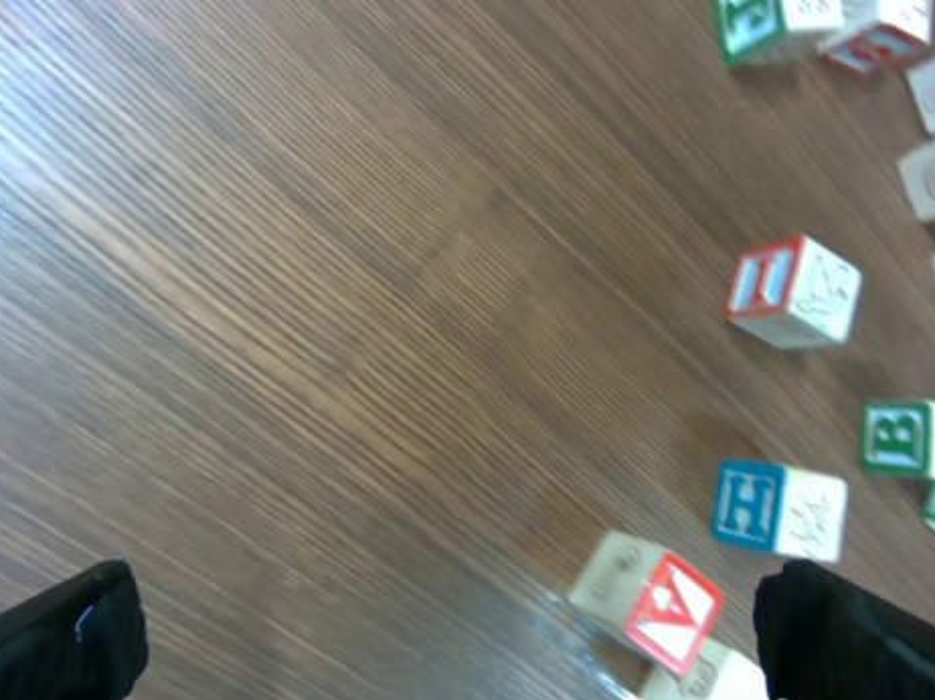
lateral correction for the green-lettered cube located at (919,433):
7.1 in to the right.
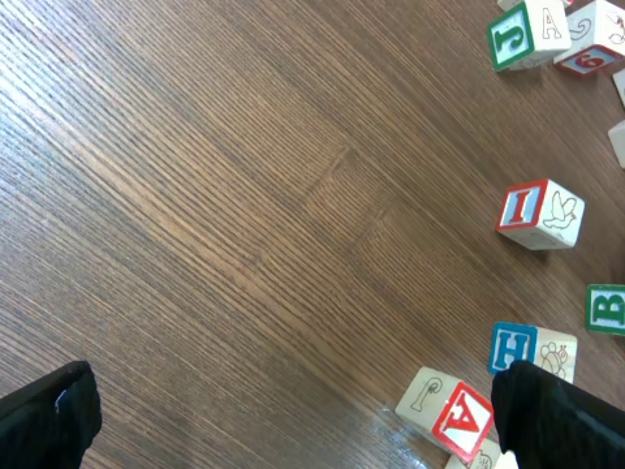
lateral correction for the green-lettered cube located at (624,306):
7.7 in to the right.
